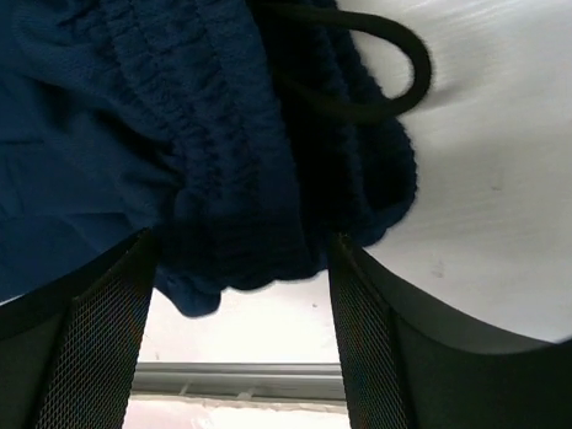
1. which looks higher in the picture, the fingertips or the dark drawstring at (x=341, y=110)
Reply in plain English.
The dark drawstring at (x=341, y=110) is higher in the picture.
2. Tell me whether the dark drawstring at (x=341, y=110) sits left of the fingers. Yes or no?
no
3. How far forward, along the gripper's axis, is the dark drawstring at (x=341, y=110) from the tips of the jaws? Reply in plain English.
3.2 cm in the pointing direction.
